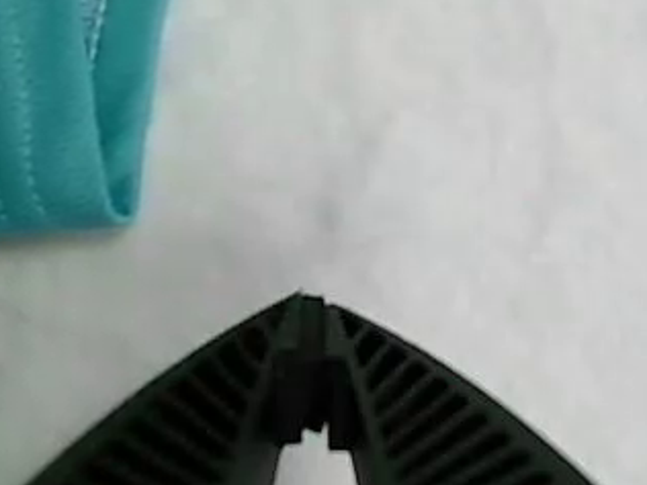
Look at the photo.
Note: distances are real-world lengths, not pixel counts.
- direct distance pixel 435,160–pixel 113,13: 57 millimetres.
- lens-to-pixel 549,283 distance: 142 millimetres.
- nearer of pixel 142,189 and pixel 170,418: Pixel 170,418.
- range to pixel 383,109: 146 millimetres.
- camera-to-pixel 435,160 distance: 145 millimetres.
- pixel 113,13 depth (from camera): 149 millimetres.
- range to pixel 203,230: 148 millimetres.
